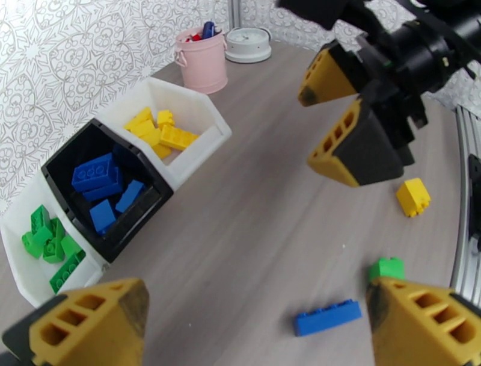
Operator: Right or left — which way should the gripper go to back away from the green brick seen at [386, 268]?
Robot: left
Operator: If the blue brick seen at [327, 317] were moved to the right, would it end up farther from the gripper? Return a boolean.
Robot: true
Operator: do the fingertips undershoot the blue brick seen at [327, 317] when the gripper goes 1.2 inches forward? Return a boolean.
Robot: true
